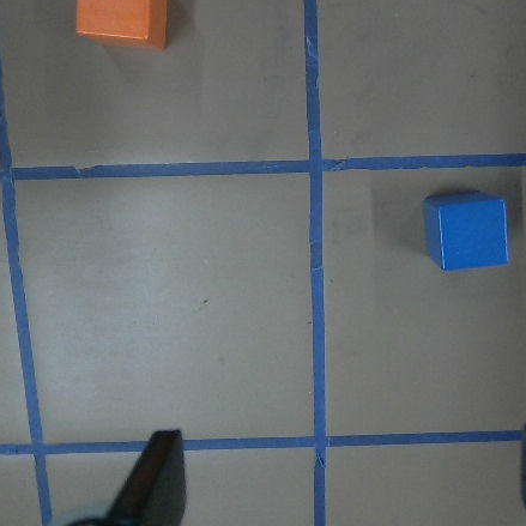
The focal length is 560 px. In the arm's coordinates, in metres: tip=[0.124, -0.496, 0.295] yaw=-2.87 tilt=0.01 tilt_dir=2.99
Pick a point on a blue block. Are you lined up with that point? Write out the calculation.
Blue block: pixel (466, 225)
Spot straight below the gripper: (320, 267)
Error right in the picture ≈ 0.105 m
Error up in the picture ≈ 0.036 m
Picture right, in the arm's axes = (cos(yaw), sin(yaw)) = (cos(-2.87), sin(-2.87)) = (-0.963, -0.268)
Picture up, in the arm's axes = (-sin(yaw), cos(yaw)) = (0.268, -0.963)
Move = error right × picture right + error up × picture up = 0.105 × (-0.963, -0.268) + 0.036 × (0.268, -0.963) = (-0.091, -0.063) m
Goal = tip + move = (0.124, -0.496) + (-0.091, -0.063) = (0.033, -0.559) m
Length of the move = √((-0.091)² + (-0.063)²) = 0.111 m
Lined up (within 0.02 m)? 0.111 ≥ 0.02, so no
